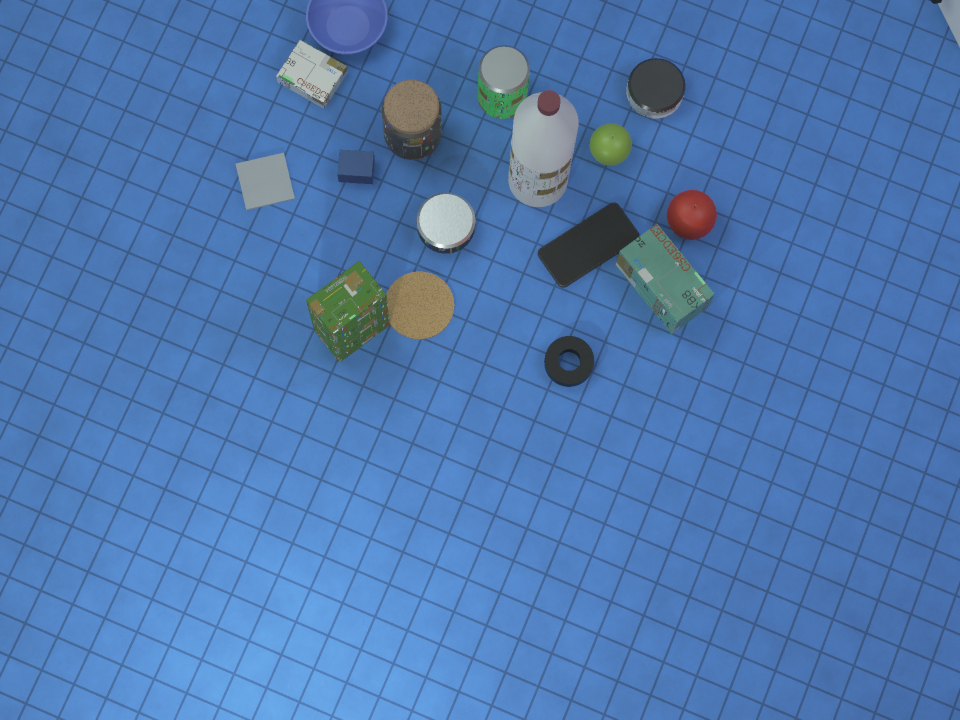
[request] What is the Euclidean distance between pixel (451, 302) and the box near (664, 278)?
[reply] 0.31 m.
[request] Camera-to-jar near (412, 119) range?
[reply] 2.70 m.
[request] depth from camera for the coaster near (420, 305)
[reply] 2.75 m.
[request] Are the camera and the box near (664, 278) more than 4.2 m apart? Yes or no?
[reply] No.
[request] How much distance lies between the coaster near (420, 305) and the jar near (412, 119), point to point?
[reply] 0.27 m.
[request] how far between pixel (430, 332) and pixel (311, 672)
[reply] 0.51 m.
[request] Camera distance of pixel (311, 672)?
[reply] 2.62 m.
